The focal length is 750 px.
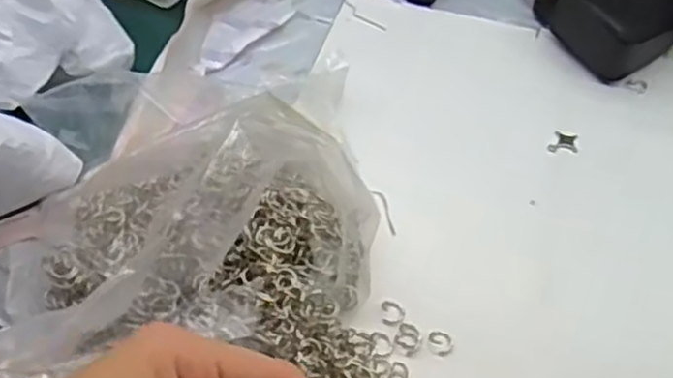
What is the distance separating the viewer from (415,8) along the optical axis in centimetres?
55.3

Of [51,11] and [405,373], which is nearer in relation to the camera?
[405,373]

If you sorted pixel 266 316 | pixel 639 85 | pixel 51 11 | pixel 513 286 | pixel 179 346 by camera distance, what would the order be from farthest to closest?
1. pixel 639 85
2. pixel 51 11
3. pixel 513 286
4. pixel 266 316
5. pixel 179 346

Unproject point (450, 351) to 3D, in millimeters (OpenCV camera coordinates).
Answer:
(56, 80, 370)

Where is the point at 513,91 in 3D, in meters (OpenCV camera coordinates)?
(0.117, -0.064, 0.498)

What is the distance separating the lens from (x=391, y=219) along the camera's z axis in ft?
1.378

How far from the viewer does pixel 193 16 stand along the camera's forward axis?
0.515 m

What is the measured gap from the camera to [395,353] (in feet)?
1.200

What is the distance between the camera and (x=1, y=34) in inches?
16.58

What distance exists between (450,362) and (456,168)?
130mm

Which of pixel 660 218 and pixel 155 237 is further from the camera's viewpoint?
pixel 660 218

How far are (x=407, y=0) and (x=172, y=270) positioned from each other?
0.970ft

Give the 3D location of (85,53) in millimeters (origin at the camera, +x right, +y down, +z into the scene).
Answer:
(-156, -84, 467)

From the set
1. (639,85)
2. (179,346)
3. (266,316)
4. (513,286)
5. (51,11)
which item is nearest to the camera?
(179,346)

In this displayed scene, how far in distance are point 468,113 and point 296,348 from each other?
0.212 m

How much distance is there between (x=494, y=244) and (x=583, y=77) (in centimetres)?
15.9

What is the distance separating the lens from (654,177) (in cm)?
45.3

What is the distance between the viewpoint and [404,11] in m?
0.550

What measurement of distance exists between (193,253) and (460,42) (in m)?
0.263

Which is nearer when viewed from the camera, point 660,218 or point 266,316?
point 266,316

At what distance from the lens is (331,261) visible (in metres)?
0.371

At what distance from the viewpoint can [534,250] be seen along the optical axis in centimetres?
41.4

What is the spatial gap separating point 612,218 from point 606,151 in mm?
53
